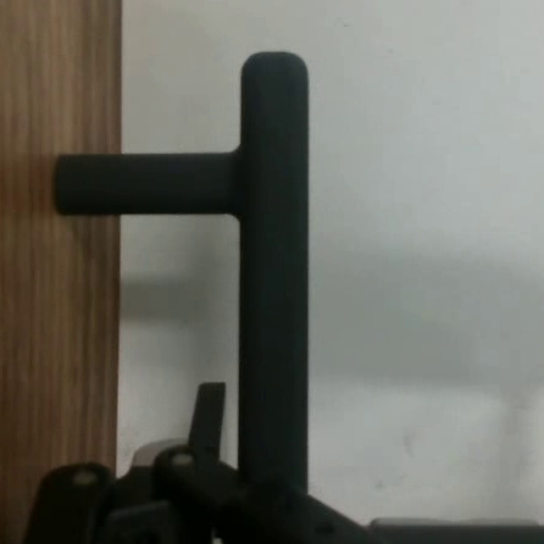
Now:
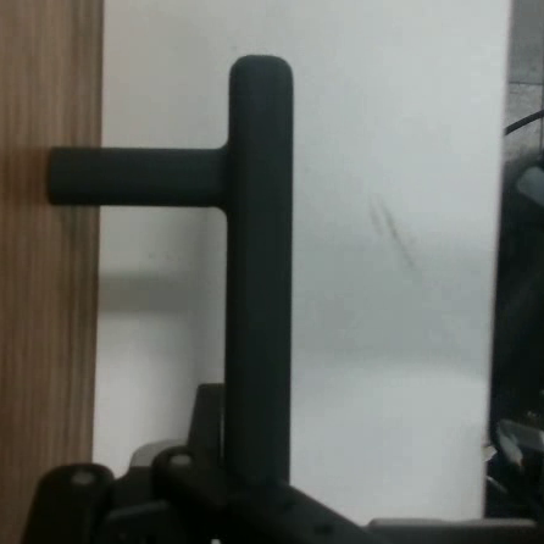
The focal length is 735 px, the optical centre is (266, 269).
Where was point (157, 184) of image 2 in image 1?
moved
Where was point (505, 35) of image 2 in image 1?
out of view
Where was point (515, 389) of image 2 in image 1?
out of view
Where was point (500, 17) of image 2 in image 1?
out of view
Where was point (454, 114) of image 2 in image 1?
out of view
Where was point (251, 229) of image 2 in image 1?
moved
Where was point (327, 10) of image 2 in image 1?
out of view
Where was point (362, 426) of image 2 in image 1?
out of view
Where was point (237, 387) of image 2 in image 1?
moved
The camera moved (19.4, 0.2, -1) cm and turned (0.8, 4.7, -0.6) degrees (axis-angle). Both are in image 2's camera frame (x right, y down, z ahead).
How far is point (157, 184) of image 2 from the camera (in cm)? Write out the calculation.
Match in image 1: it moved, so can't triangulate
Depth by eye ≈ 14.0 cm
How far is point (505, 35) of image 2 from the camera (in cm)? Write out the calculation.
Match in image 1: out of view, so can't triangulate
Depth by eye ≈ 24.5 cm
